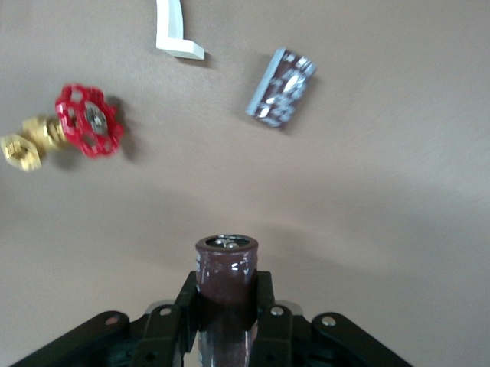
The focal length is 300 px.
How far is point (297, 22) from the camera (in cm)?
20.5
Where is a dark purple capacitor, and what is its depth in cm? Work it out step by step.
Pixel: (227, 256)
Endpoints: (200, 300), (255, 300)
Apparent span = 255 - 200 = 55 px
Physical span ≈ 2.5 cm
Distance from the camera = focal length · physical span / apparent span = 300 · 2.5 / 55 = 13.6 cm
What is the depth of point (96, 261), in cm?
25.1
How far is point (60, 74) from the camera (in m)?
0.225
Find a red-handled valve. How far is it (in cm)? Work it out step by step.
Pixel: (90, 128)
Endpoints: (76, 84), (101, 154)
Apparent span = √((101 - 76)² + (154 - 84)²) = 74 px
Physical span ≈ 4.8 cm
Distance from the camera = focal length · physical span / apparent span = 300 · 4.8 / 74 = 19.5 cm
